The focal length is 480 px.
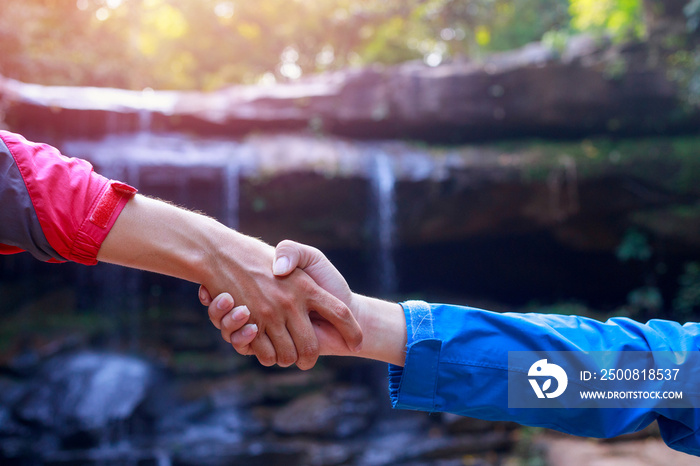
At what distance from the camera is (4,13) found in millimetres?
8719

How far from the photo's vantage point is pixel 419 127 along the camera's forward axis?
7.90 meters

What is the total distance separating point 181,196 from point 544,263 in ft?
20.9

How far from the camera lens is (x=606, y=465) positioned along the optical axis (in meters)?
4.17

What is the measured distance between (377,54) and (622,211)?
8.82 metres

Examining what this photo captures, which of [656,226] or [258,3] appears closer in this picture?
[656,226]

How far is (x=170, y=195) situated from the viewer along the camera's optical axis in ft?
22.1

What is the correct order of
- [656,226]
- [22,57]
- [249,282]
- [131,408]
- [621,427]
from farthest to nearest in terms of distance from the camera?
[22,57] → [656,226] → [131,408] → [249,282] → [621,427]

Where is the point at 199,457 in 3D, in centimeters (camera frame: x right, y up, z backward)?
(-162, -242, -519)

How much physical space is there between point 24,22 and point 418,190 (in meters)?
8.35

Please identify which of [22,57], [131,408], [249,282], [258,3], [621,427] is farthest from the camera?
[258,3]

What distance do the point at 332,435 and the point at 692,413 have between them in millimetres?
5004

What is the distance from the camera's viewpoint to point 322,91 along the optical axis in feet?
25.0

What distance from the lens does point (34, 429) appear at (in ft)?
18.1

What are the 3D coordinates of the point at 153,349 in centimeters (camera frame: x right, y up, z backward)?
(-289, -171, -710)

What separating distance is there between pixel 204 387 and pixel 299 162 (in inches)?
133

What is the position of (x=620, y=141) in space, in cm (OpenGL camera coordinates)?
(416, 141, -743)

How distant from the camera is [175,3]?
1617 centimetres

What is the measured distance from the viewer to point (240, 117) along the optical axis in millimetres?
7395

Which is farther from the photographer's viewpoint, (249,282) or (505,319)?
(249,282)

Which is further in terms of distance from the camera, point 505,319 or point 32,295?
point 32,295

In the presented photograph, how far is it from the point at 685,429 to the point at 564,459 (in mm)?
3913

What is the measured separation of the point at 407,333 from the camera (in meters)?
1.40
